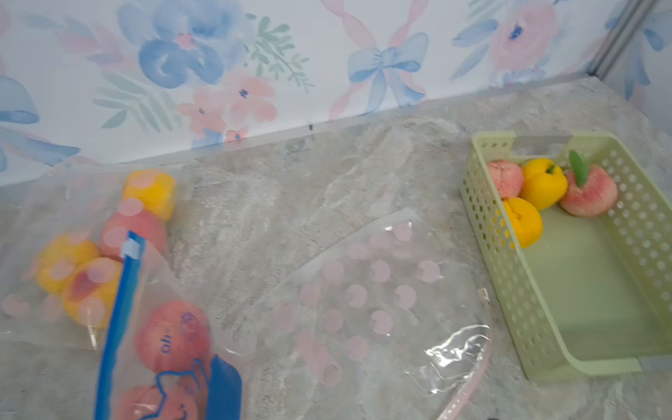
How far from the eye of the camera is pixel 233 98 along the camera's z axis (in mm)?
538

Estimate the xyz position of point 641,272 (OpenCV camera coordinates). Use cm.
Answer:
(38.9, 7.6, 43.8)

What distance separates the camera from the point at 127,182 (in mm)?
412

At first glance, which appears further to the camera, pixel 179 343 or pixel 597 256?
pixel 597 256

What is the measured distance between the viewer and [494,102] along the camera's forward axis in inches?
26.11

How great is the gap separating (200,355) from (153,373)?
0.042 metres

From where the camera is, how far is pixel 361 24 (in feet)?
1.748

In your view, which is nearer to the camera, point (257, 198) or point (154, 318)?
point (154, 318)

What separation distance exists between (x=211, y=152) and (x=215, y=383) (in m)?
0.348

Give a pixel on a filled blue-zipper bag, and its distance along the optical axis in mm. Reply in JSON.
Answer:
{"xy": [169, 334], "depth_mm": 259}

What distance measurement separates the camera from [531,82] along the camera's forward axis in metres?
0.736

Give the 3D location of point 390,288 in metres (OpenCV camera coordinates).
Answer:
(0.066, 0.090, 0.415)

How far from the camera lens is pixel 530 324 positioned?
34.7 cm

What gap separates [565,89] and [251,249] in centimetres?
67.3

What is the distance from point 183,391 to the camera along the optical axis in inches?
9.79

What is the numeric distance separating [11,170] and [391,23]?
579mm

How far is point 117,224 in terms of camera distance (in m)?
0.375

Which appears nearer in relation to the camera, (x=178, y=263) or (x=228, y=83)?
(x=178, y=263)
